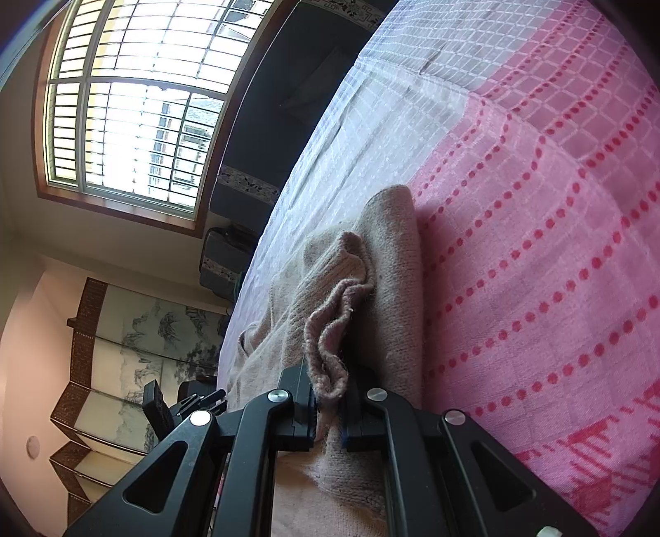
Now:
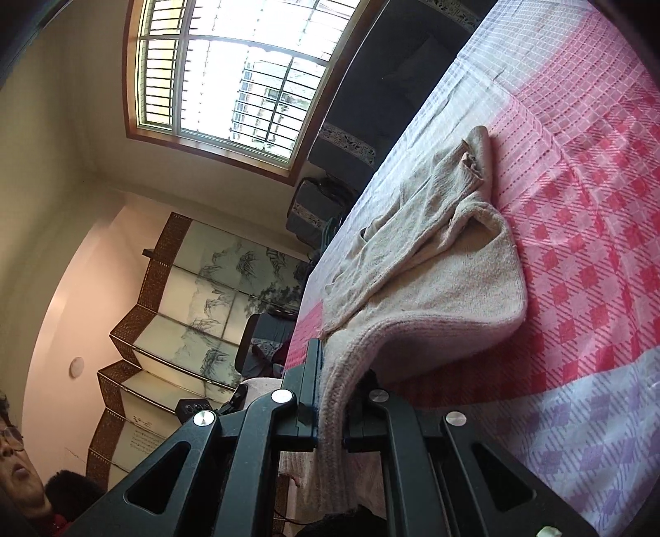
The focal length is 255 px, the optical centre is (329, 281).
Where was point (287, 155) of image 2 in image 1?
[192, 204]
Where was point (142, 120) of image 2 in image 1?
[52, 177]
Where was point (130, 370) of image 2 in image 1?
[80, 452]
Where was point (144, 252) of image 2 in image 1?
[69, 322]
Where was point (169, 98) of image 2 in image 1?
[74, 150]
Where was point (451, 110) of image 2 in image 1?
[344, 142]
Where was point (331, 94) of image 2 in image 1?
[227, 132]
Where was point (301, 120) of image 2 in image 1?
[202, 163]
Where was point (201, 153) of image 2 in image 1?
[107, 212]
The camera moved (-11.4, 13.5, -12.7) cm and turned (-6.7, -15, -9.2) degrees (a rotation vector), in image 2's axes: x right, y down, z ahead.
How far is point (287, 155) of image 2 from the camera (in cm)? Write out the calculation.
Same point in image 1: (192, 204)
Lens distortion: too large to triangulate
Depth ≈ 195.9 cm
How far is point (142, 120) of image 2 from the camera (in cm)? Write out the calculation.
Same point in image 1: (52, 177)
Lens distortion: too large to triangulate
Depth ≈ 159.3 cm
